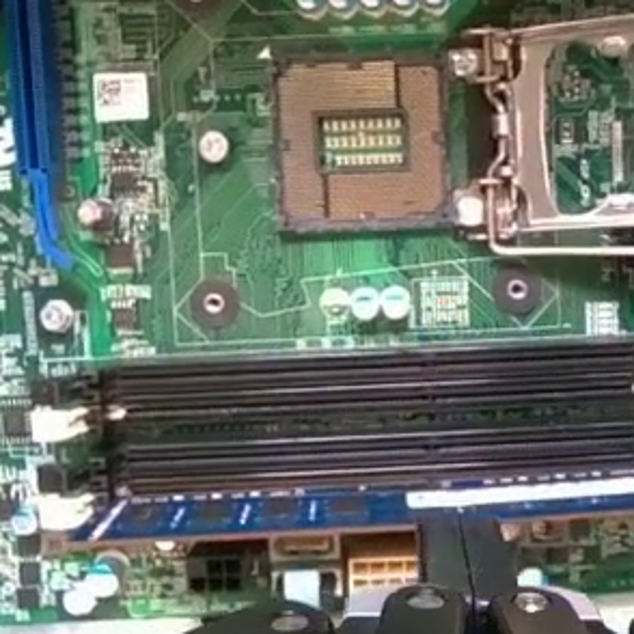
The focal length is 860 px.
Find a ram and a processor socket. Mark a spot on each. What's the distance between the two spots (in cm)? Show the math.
Ram: pixel (244, 516), depth: about 19.4 cm
Processor socket: pixel (354, 136), depth: about 20.7 cm
Offset across the image: about 9.2 cm
Depth offset = 20.7 - 19.4 = 1.3 cm
Total distance = sqrt(offset across the image^2 + depth offset^2) = sqrt(9.2^2 + 1.3^2) = 9.3 cm
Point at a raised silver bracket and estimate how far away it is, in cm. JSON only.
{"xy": [626, 119], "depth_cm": 20.9}
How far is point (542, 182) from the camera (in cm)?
20.1
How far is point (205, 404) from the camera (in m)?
0.208
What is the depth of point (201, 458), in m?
0.209
